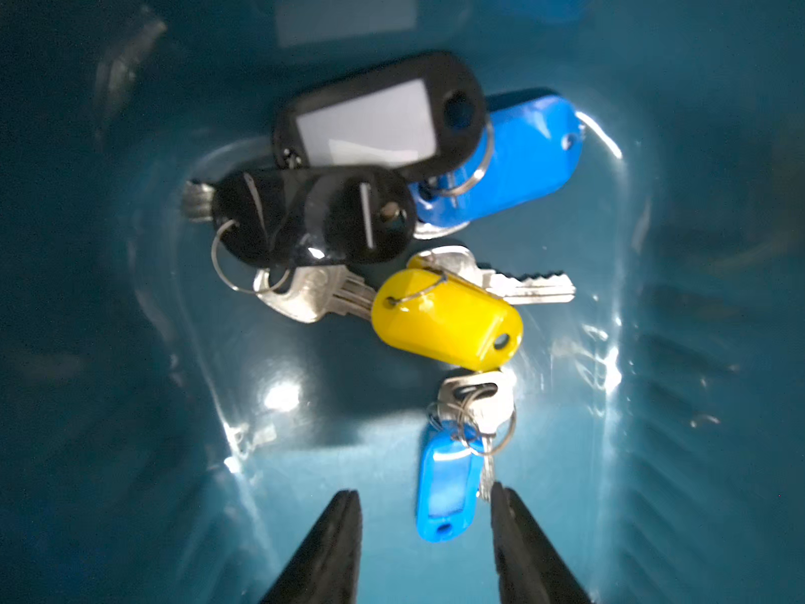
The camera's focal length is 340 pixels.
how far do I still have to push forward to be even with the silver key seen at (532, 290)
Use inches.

about 1.3 in

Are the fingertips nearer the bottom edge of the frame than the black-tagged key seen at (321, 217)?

yes

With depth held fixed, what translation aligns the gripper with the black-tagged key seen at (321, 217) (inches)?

left: 1.0 in, then up: 2.8 in

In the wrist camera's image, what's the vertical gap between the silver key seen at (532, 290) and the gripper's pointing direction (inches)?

up: 1.9 in

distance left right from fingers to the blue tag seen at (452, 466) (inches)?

right: 0.3 in

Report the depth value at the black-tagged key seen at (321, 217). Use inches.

about 3.1 in

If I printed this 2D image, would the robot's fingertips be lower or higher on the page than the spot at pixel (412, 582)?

higher

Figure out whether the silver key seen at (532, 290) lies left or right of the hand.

right

